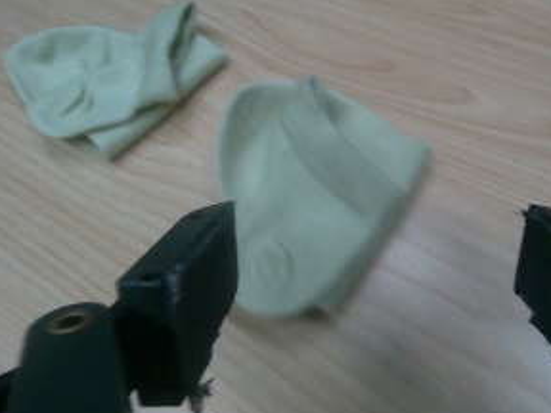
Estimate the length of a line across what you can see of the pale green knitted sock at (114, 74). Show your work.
Physical size: about 8.9 cm
Endpoints: (30, 117), (196, 34)
Size in pixels = sqrt((196 - 30)^2 + (117 - 34)^2) = 186 px
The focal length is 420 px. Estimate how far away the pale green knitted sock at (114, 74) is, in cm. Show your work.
Distance = focal length * physical size / size in pixels = 420 * 8.9 / 186 = 20.1 cm
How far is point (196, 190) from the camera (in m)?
0.182
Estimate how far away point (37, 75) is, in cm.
21.7
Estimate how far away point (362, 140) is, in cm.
18.1
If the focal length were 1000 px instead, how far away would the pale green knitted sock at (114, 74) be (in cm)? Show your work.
Distance = focal length * physical size / size in pixels = 1000 * 8.9 / 186 = 47.8 cm
